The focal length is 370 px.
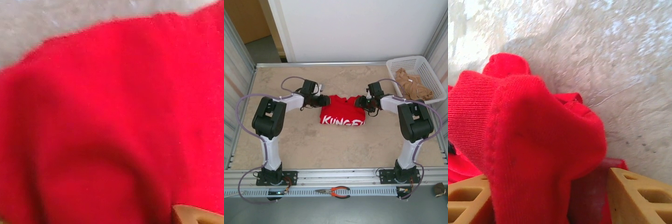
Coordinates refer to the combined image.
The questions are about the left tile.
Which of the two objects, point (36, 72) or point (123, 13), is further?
point (123, 13)

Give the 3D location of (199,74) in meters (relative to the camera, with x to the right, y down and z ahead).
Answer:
(0.023, -0.010, 0.099)

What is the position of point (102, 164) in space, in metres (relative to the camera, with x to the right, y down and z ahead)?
(-0.002, 0.011, 0.080)

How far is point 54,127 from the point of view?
0.261 feet

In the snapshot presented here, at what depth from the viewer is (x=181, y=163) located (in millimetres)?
89

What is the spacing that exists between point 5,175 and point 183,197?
0.139ft

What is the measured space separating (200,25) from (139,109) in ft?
0.123

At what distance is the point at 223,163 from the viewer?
9.9cm

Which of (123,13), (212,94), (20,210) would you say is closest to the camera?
(20,210)

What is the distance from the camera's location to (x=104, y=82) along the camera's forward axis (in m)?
0.086

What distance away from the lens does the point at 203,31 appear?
0.106m

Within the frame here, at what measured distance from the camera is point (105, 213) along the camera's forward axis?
7.8 cm

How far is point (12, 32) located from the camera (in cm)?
10.6

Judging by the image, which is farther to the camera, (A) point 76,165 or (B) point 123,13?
(B) point 123,13

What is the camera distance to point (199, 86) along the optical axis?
0.320ft
